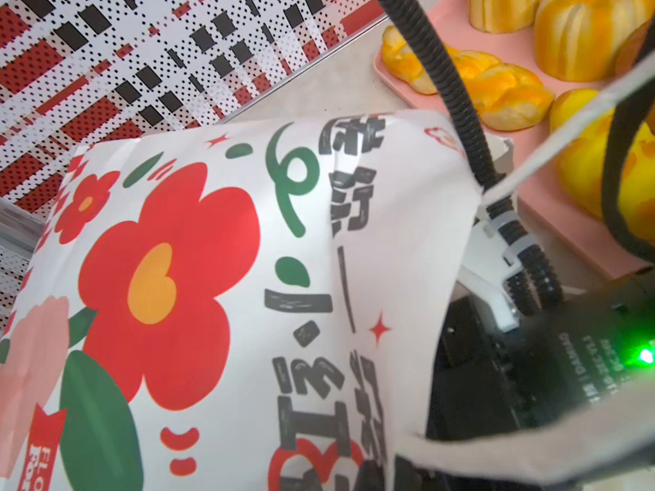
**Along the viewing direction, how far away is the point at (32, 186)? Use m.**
0.539 metres

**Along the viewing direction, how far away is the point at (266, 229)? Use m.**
0.149 metres

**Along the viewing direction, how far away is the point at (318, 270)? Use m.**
0.134 metres

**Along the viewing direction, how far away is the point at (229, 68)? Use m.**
0.519 metres

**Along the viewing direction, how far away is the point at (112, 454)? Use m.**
0.142 metres

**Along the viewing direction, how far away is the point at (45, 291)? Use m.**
0.203 metres

